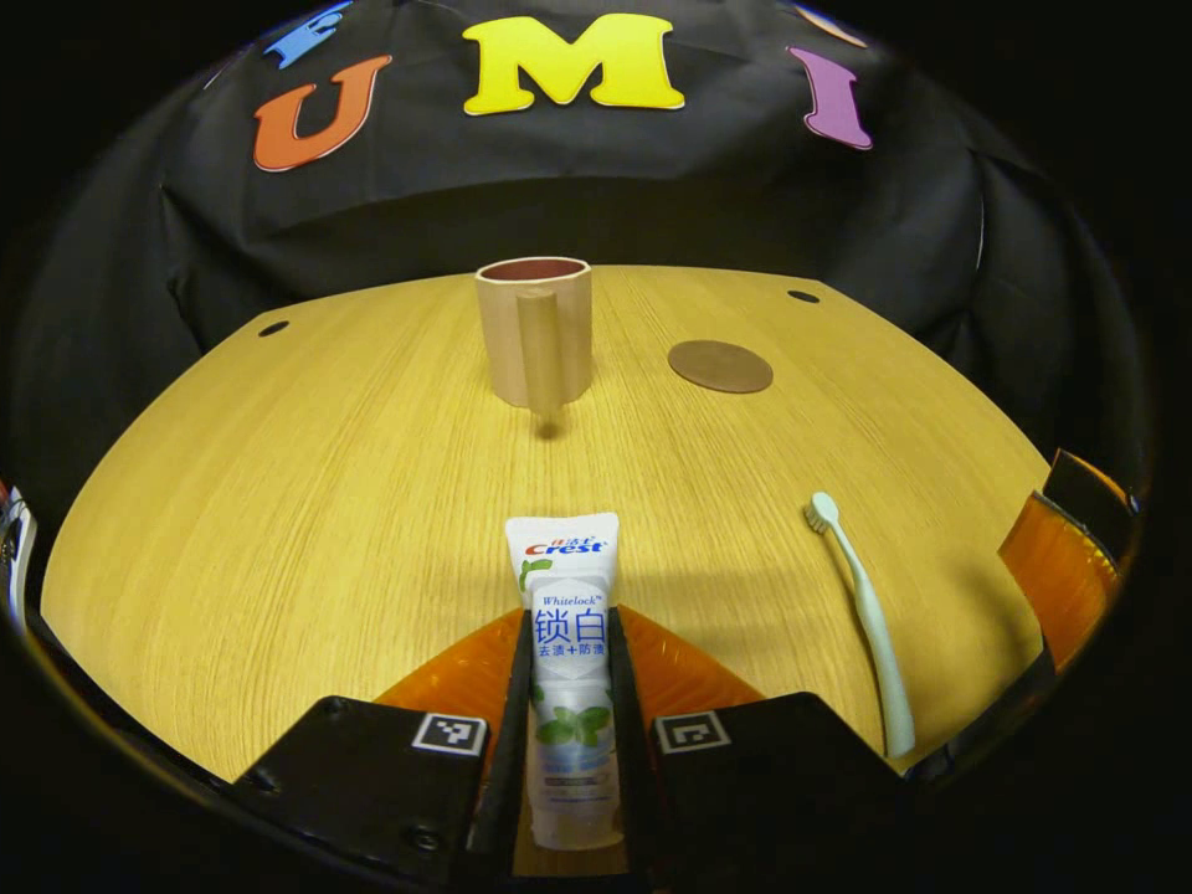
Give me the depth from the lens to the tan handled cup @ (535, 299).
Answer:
20.5 cm, roughly.
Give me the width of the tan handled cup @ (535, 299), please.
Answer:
7.1 cm or so.
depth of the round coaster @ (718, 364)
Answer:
The round coaster @ (718, 364) sits about 32.6 cm away.
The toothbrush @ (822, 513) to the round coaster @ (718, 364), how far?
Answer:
The distance is about 18.9 cm.
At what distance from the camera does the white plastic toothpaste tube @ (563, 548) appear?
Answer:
Roughly 15.9 cm.
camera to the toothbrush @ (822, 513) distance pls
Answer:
Approximately 18.7 cm.
